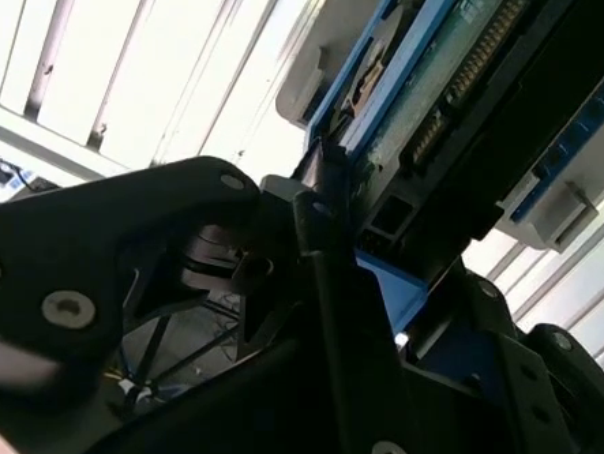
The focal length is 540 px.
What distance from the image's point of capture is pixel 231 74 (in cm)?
32.1

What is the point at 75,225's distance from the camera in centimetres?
8.3

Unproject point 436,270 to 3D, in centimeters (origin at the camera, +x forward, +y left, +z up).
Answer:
(12.2, -3.1, -1.0)

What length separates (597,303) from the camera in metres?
0.388

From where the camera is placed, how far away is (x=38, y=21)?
31.4 centimetres

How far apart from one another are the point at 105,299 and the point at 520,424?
0.205ft

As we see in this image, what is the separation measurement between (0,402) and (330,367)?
4.0 cm

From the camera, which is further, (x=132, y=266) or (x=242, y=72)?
(x=242, y=72)

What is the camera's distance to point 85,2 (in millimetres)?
306

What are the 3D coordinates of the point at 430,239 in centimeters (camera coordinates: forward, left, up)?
(11.9, -2.9, -0.3)

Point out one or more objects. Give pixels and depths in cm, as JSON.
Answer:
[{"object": "disk", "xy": [479, 57], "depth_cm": 10.3}]

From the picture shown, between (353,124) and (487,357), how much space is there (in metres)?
0.087

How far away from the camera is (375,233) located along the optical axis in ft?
0.397

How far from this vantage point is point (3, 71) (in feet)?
1.084

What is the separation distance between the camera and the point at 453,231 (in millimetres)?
118

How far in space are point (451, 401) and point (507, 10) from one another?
0.234ft

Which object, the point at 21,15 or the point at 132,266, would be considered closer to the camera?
the point at 132,266

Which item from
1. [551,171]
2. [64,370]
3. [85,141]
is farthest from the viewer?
[85,141]
